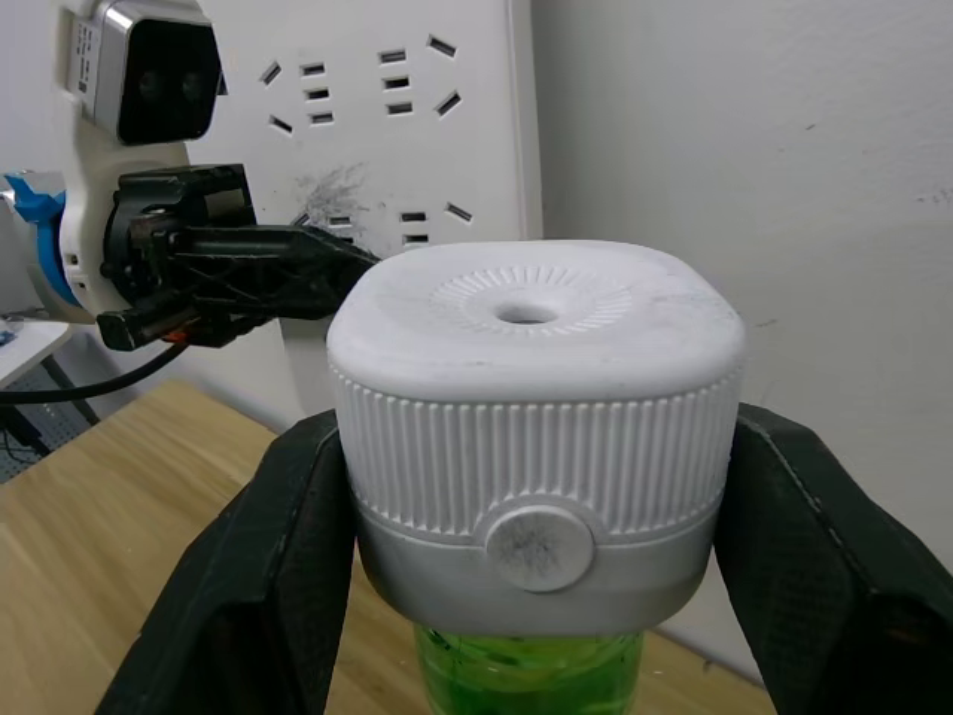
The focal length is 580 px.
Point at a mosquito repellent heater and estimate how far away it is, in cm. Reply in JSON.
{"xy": [533, 449], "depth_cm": 6.6}
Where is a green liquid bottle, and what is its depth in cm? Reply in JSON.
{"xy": [527, 674], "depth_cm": 8.5}
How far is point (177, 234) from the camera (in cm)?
18.0
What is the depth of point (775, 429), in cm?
7.8
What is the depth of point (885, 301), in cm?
18.0
